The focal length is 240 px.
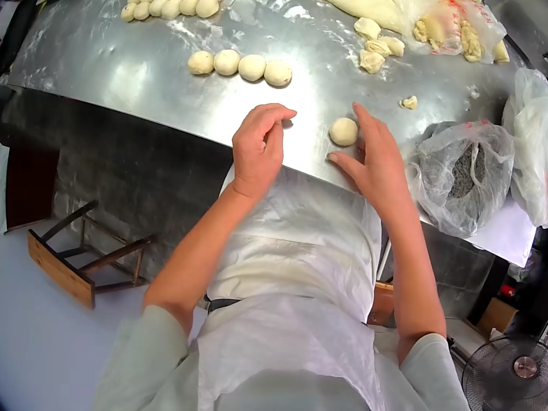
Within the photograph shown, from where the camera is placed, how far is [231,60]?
32.0 cm

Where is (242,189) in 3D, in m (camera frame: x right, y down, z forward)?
(-0.044, -0.023, 0.328)

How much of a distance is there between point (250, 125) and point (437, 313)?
39.2 centimetres

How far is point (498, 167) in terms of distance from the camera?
0.265 metres

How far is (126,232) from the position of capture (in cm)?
118.4

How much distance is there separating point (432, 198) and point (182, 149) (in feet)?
3.836

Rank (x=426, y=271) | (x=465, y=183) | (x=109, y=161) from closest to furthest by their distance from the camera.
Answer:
(x=426, y=271)
(x=465, y=183)
(x=109, y=161)

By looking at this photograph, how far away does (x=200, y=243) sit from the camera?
0.321 m

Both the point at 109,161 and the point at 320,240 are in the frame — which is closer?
the point at 320,240

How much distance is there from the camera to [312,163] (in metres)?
0.369

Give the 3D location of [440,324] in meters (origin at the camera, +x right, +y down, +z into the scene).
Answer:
(0.257, 0.193, 0.267)

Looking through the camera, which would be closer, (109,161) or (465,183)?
(465,183)

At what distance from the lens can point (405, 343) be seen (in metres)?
0.300

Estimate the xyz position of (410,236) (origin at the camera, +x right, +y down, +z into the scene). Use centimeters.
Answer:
(18.4, 4.3, 27.8)

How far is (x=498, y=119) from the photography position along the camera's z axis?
13.79 inches

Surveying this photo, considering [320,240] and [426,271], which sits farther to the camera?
[320,240]

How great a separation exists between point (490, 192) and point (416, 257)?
22.5cm

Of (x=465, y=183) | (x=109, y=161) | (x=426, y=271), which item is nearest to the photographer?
(x=426, y=271)

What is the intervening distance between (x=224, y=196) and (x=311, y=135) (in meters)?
0.168

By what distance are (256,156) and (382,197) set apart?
0.175m

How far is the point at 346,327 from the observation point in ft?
0.929

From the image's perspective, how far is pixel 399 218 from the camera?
0.280 metres

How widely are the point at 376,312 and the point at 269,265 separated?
1.437 feet
